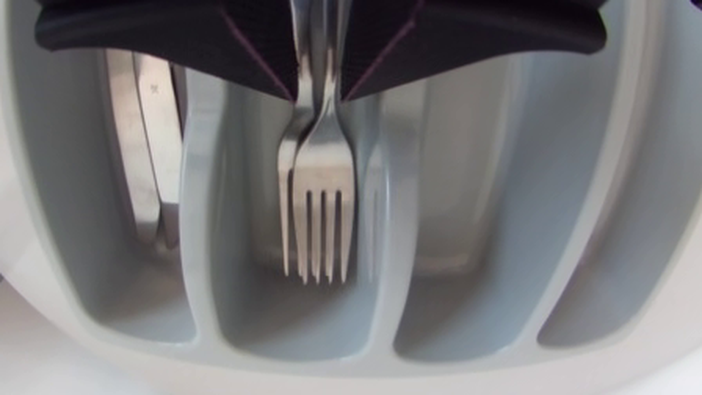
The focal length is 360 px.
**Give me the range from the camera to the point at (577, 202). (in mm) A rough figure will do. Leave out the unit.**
104

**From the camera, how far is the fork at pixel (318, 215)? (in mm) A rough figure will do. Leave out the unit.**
136

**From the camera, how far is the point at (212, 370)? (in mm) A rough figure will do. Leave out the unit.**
235

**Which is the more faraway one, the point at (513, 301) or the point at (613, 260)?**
point at (613, 260)

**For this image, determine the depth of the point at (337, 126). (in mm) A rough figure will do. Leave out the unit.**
122

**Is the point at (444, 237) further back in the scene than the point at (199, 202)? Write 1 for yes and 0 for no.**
1

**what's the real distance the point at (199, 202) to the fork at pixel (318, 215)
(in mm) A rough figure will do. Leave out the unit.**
47

